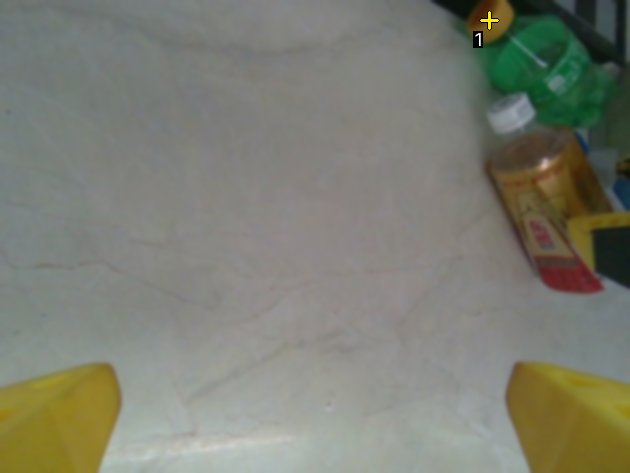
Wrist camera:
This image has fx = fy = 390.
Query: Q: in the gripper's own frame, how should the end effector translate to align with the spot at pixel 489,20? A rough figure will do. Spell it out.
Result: Right by thirteen centimetres and up by nine centimetres
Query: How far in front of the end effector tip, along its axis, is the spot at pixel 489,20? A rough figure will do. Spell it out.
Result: Twenty-five centimetres
